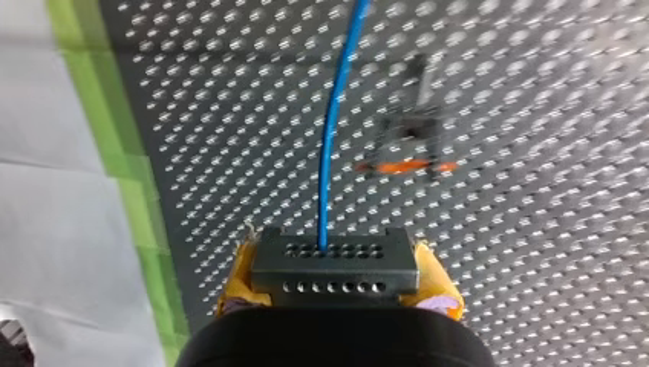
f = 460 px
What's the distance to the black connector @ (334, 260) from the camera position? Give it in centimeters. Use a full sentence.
In this image, the depth of the black connector @ (334, 260) is roughly 11.4 centimeters.

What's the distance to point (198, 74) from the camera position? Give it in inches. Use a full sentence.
From the viewpoint of this photo, point (198, 74) is 14.7 inches away.

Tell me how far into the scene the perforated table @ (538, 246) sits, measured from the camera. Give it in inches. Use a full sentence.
From the viewpoint of this photo, the perforated table @ (538, 246) is 14.7 inches away.

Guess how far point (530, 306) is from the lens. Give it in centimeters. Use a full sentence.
The camera is separated from point (530, 306) by 40.8 centimeters.

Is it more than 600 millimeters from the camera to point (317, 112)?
nope

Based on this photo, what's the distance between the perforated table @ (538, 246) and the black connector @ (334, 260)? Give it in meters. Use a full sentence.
A string stretched from the perforated table @ (538, 246) to the black connector @ (334, 260) would measure 0.312 meters.

